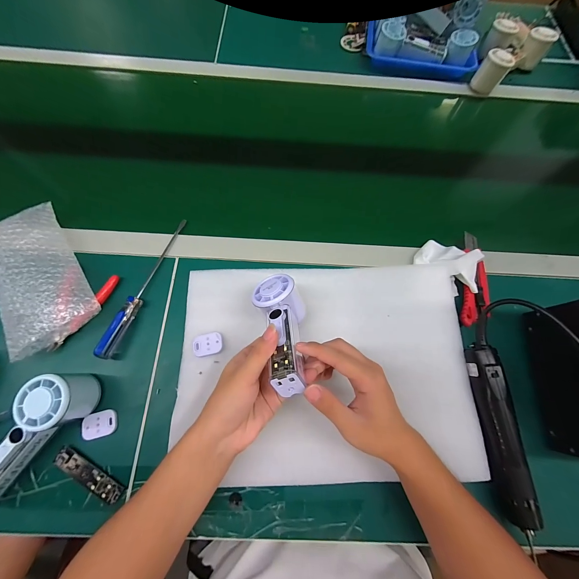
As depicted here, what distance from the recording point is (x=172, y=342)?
35.7cm

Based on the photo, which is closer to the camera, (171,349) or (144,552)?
(144,552)

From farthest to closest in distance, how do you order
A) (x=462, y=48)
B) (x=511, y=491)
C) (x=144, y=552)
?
(x=462, y=48), (x=511, y=491), (x=144, y=552)

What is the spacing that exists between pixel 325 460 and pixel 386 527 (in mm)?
95

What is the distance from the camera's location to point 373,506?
0.306 m

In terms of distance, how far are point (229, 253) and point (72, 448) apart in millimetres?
318

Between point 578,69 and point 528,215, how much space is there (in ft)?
2.577

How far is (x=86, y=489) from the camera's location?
30.1 centimetres

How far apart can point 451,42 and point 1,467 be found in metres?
1.051

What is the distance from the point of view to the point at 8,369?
0.338 metres

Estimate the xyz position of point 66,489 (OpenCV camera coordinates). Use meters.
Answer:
(-0.262, 0.234, 0.301)

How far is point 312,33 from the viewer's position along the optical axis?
0.642m

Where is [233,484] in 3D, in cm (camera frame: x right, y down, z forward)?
(-6.4, 22.3, 29.4)

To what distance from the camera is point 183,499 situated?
24.4cm

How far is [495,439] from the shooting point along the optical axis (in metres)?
0.313

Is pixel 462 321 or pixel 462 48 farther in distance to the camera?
pixel 462 48

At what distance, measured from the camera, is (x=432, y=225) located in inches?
55.40

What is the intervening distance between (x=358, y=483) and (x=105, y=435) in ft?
1.043

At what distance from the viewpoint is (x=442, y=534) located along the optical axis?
0.264 metres

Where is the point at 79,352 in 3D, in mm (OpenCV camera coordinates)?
(-291, 87, 356)

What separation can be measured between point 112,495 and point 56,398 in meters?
0.133

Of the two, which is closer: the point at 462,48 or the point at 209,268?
the point at 209,268

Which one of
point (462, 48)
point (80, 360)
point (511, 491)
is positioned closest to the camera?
point (511, 491)
